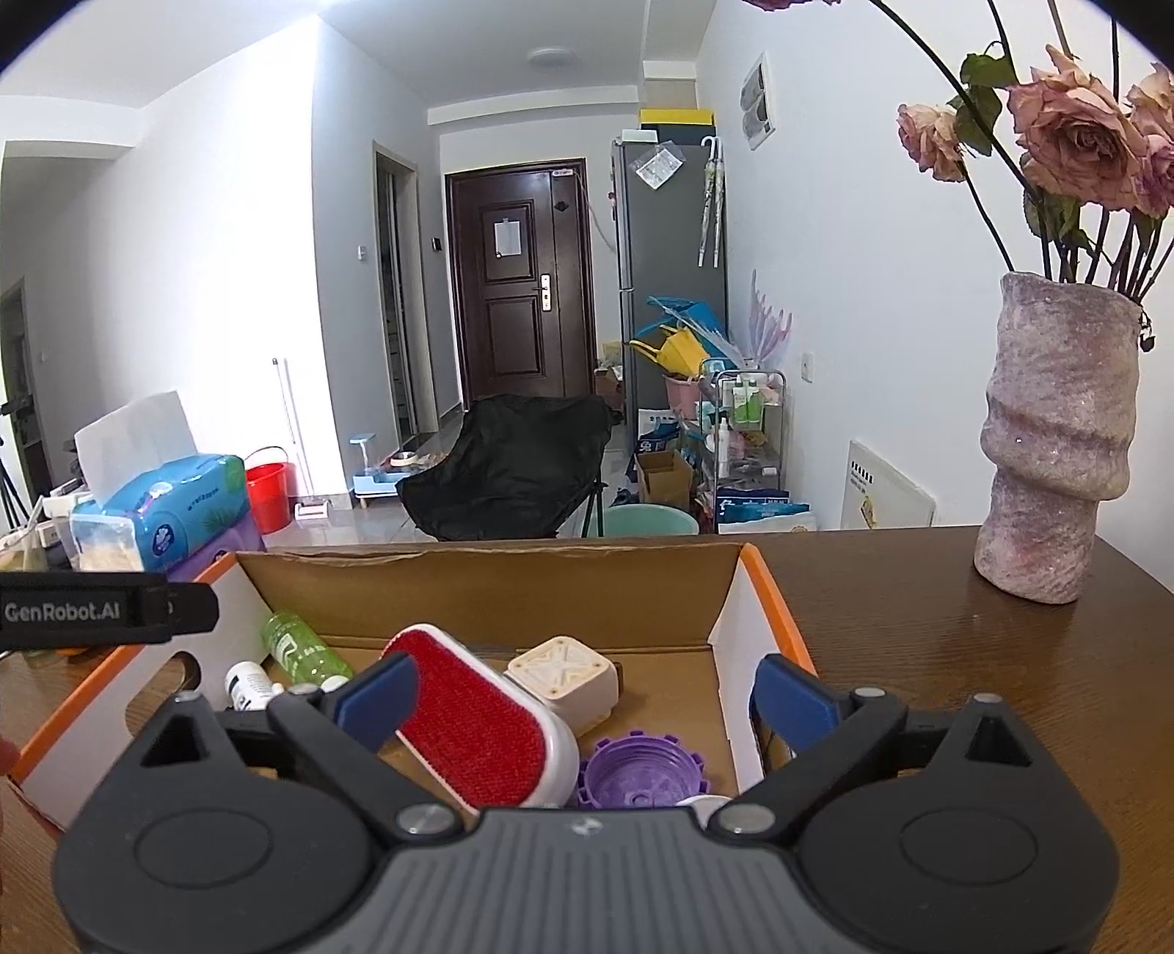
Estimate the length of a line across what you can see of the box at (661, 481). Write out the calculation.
Actual size ≈ 21.3 cm
Endpoints: (637, 481), (692, 481)
Apparent size = 692 - 637 = 55 px
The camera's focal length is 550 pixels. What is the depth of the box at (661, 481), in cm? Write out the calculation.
Distance from the camera = focal length × actual size / apparent size = 550 × 21.3 / 55 = 213.0 cm
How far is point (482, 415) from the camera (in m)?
1.643
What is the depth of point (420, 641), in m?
0.260
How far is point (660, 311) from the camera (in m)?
2.535
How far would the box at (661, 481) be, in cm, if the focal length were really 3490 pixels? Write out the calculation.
Distance from the camera = focal length × actual size / apparent size = 3490 × 21.3 / 55 = 1351.6 cm
